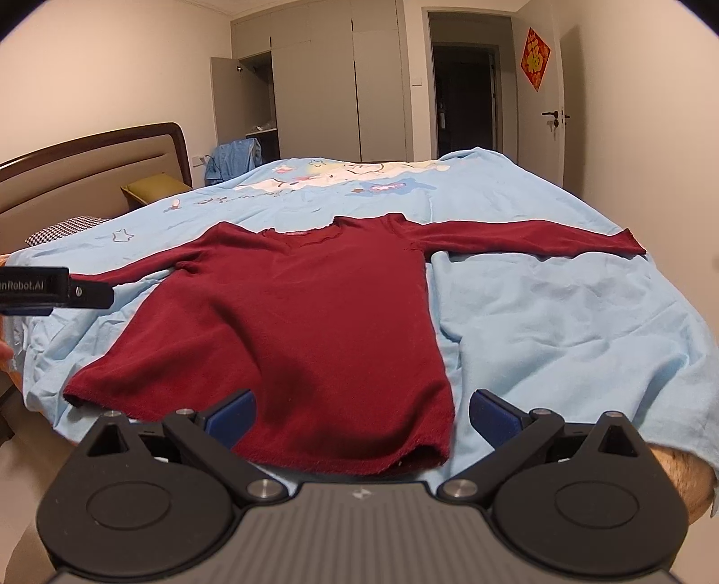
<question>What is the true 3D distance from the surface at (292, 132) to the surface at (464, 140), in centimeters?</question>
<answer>241.0cm</answer>
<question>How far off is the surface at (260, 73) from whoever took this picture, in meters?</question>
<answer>3.034m</answer>
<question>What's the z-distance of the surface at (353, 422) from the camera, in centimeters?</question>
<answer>19.6cm</answer>
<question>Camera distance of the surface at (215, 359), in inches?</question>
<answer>10.3in</answer>
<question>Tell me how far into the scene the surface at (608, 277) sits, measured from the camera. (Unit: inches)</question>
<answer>14.0in</answer>
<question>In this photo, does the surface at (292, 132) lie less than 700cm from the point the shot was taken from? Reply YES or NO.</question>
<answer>YES</answer>
